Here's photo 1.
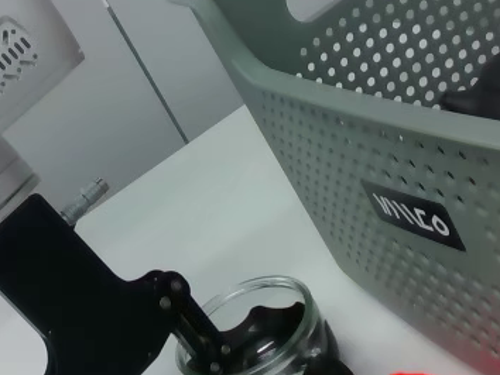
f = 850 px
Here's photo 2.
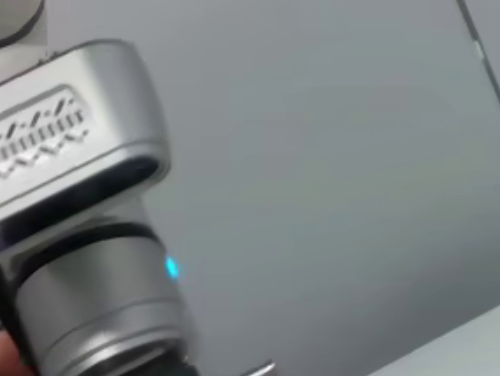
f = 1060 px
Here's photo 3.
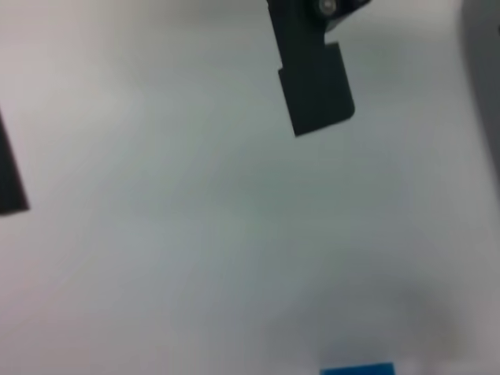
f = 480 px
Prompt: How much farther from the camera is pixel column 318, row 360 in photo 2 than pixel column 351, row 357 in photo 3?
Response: 26.2 in

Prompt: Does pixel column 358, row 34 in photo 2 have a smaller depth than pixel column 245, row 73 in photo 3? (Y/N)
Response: N

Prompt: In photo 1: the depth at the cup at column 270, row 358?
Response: 16.0 in

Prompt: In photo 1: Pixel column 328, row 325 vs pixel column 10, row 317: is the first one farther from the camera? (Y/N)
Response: N

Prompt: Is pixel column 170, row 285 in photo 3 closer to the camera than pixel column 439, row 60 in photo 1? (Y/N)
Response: Y

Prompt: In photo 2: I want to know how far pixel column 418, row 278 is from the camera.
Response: 33.9 in

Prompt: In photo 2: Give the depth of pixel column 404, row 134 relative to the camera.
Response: 32.6 in

